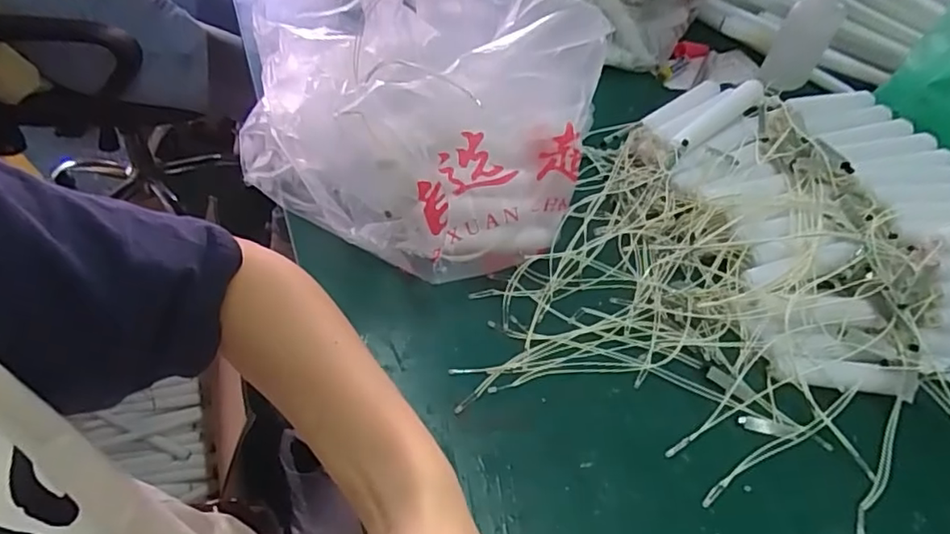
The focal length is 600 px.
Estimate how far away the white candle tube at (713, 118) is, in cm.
49.2
